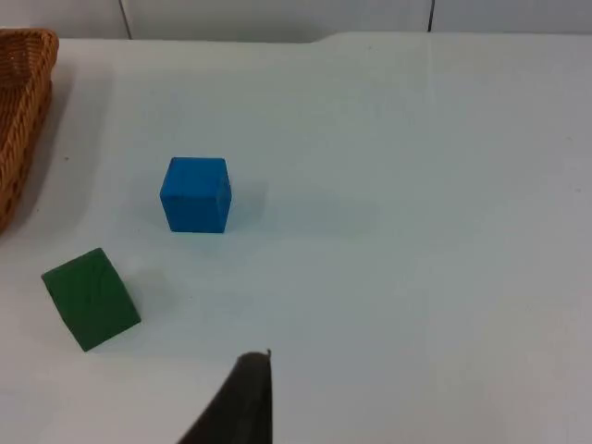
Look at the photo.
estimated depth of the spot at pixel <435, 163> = 56.9 cm
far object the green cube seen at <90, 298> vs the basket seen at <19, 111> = the basket
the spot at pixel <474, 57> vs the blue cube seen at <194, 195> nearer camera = the blue cube seen at <194, 195>
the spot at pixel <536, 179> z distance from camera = 54.8 cm
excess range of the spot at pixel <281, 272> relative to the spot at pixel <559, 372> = 6.9 cm
